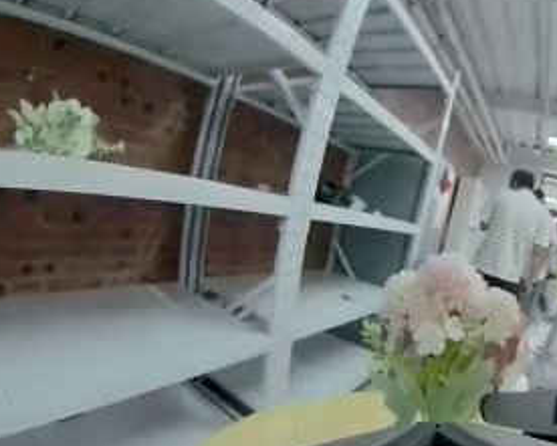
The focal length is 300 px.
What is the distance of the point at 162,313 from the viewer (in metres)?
1.047

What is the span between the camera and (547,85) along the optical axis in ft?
7.229

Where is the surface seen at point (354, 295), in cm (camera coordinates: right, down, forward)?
(36.7, 36.9, 151.8)

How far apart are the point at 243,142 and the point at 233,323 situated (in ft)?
2.828

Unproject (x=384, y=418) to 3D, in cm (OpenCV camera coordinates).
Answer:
(14.8, 32.2, 42.0)

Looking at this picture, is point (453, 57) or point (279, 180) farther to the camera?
point (453, 57)

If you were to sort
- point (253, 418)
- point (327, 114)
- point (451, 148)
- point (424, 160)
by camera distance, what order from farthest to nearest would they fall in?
1. point (451, 148)
2. point (424, 160)
3. point (327, 114)
4. point (253, 418)

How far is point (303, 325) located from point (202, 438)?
0.571 m

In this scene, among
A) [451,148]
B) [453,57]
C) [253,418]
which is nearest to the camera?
[253,418]

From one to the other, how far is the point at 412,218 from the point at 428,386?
5.454 ft

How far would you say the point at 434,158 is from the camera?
61.14 inches

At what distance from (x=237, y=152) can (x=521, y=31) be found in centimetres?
245.5

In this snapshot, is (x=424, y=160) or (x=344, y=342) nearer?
(x=424, y=160)

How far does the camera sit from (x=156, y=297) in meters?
1.183

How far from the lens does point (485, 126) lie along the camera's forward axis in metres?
3.222

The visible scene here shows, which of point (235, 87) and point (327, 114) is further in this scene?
point (235, 87)

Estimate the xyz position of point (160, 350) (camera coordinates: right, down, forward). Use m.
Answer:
(-0.326, 0.312, 0.814)

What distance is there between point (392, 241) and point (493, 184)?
13.028 ft

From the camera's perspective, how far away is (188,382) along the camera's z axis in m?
1.358

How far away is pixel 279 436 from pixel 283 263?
58.7 centimetres

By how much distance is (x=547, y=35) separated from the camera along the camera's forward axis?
1689 mm

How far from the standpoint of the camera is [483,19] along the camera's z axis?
1967 mm

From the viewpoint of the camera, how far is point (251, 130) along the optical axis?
155.0 centimetres
